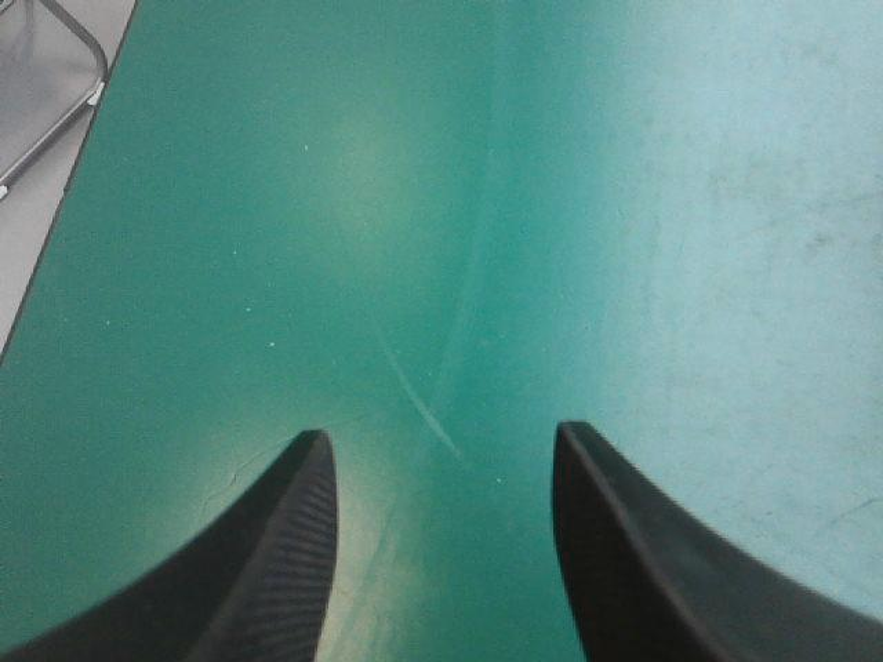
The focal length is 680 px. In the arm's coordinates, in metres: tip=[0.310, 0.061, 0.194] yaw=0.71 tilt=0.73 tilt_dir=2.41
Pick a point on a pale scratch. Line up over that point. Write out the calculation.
Pale scratch: pixel (418, 402)
Spot straight below the gripper: (487, 512)
Offset right in the image ~ -0.024 m
Offset up in the image ~ 0.040 m
Image right, in the arm's axes = (cos(yaw), sin(yaw)) = (cos(0.71), sin(0.71)) = (0.758, 0.652)
Image up, in the arm's axes = (-sin(yaw), cos(yaw)) = (-0.652, 0.758)
Move = offset right * image right + offset up * image up = -0.024 * (0.758, 0.652) + 0.040 * (-0.652, 0.758) = (-0.044, 0.015) m
New position = tip + move = (0.310, 0.061) + (-0.044, 0.015) = (0.266, 0.076) m
Distance to move = sqrt((-0.044)**2 + 0.015**2) = 0.046 m
Lined up to begin with (within 0.02 m)? 0.046 >= 0.02, so no
